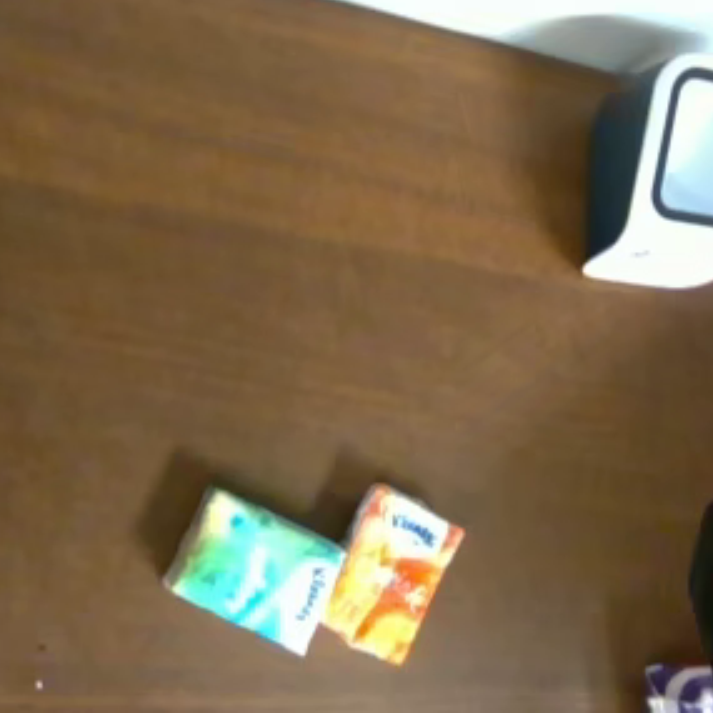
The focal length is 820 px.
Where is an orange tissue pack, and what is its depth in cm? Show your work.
Position in the image: (404, 539)
Edge pixels: (352, 647), (419, 504)
Apparent size = √((419 − 352)² + (647 − 504)²) = 158 px
Physical size ≈ 7.7 cm
Depth = focal length × physical size ÷ apparent size = 820 × 7.7 ÷ 158 = 40.0 cm
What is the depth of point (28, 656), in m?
0.386
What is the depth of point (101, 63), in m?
0.453
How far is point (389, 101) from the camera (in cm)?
49.7
